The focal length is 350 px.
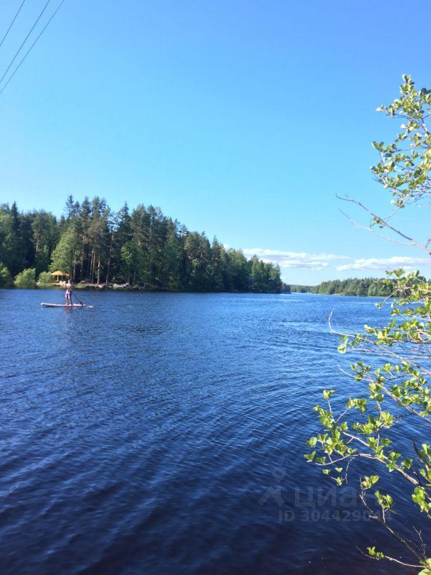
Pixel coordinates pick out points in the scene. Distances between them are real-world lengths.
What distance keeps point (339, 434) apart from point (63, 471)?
7218mm

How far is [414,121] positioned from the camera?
4.74 meters

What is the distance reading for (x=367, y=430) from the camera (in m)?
4.16

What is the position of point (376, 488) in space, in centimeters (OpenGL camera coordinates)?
(397, -498, -868)

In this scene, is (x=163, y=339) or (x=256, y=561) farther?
(x=163, y=339)

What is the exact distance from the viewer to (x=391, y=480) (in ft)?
30.0

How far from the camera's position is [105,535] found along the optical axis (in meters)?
6.52

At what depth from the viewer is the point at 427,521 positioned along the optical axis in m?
7.53

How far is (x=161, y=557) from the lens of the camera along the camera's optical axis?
612cm

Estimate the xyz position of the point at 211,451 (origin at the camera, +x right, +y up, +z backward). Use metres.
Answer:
(-0.11, -4.69, -10.03)

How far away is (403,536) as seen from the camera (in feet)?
22.8

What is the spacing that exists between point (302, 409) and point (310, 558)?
765cm

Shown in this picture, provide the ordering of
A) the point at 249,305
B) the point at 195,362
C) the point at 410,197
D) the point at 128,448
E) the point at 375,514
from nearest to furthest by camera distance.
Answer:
the point at 410,197
the point at 375,514
the point at 128,448
the point at 195,362
the point at 249,305

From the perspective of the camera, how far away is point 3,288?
3064 inches

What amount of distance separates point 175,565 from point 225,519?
5.08 feet

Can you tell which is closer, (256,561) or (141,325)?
(256,561)

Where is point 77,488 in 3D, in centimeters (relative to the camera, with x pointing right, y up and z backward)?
(-310, -451, -790)

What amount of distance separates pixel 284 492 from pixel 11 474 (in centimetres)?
643

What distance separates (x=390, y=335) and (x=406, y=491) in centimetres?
668

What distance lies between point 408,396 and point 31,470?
8510mm

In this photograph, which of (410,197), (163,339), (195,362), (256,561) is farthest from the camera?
(163,339)

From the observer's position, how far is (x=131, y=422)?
1169cm

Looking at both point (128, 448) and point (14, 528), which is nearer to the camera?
point (14, 528)
